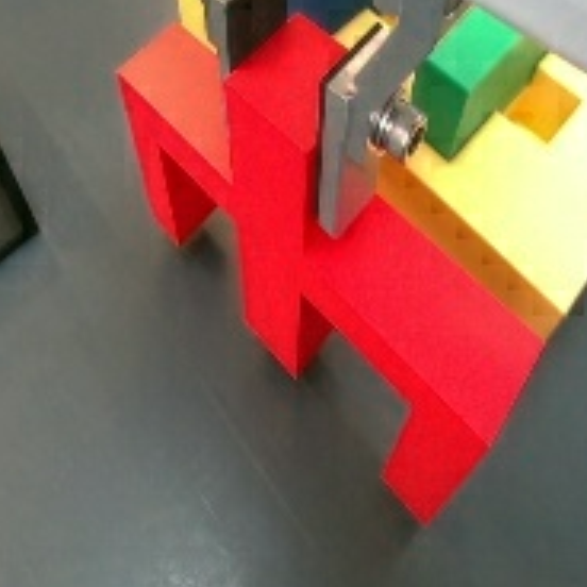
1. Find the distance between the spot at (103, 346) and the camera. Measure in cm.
around 22.4 centimeters
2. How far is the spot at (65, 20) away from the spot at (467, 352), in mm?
around 302 millimeters
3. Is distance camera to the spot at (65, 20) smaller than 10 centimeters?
no
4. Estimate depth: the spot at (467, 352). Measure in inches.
around 5.5 inches
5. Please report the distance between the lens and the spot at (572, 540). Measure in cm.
around 20.0 centimeters
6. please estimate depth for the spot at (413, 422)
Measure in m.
around 0.155 meters
